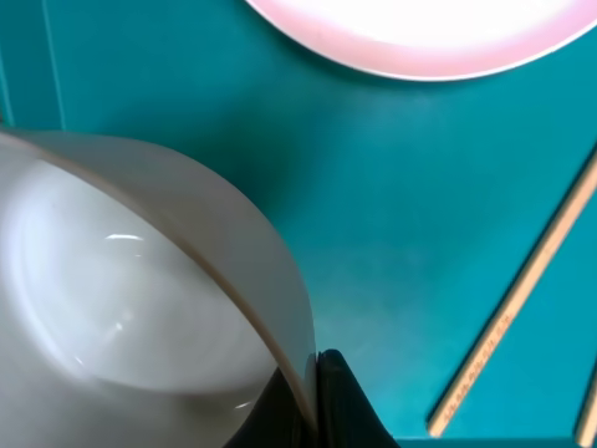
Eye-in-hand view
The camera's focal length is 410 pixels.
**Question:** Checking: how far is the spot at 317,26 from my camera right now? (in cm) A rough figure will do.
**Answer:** 15 cm

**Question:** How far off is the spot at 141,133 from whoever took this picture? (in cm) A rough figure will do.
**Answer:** 18 cm

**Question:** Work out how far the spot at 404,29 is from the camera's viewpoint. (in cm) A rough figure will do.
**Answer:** 15 cm

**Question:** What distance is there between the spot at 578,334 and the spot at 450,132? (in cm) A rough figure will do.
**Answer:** 12 cm

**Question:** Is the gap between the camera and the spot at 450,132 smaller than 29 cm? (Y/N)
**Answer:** Y

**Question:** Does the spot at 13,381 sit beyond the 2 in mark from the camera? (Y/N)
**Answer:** Y

